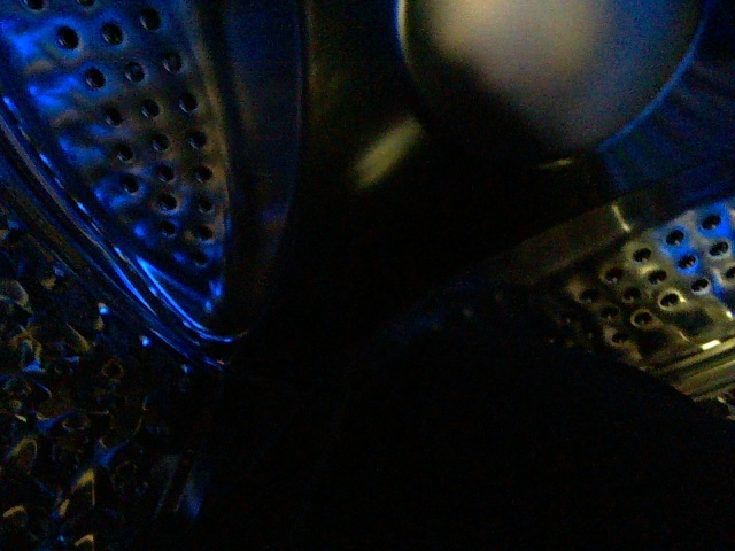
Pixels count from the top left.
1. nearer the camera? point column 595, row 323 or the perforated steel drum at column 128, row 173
The perforated steel drum at column 128, row 173
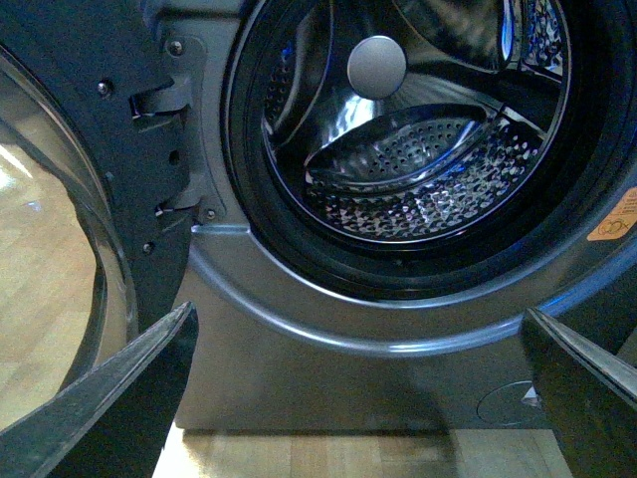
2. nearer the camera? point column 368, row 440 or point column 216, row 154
Point column 216, row 154
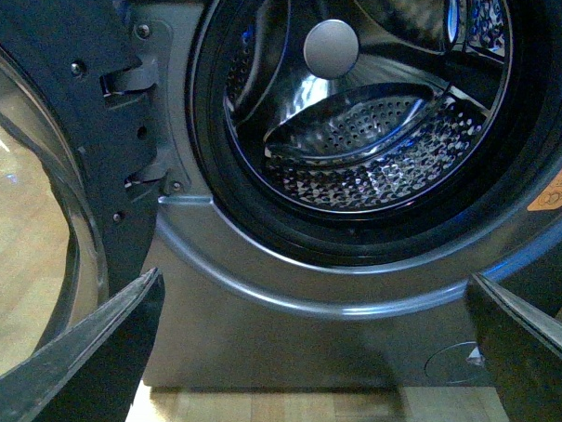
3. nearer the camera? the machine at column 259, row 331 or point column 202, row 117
Point column 202, row 117
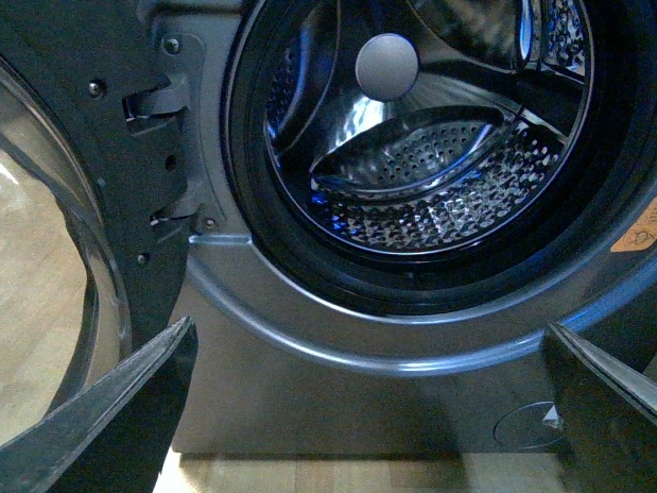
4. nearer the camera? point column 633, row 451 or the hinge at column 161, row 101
Point column 633, row 451
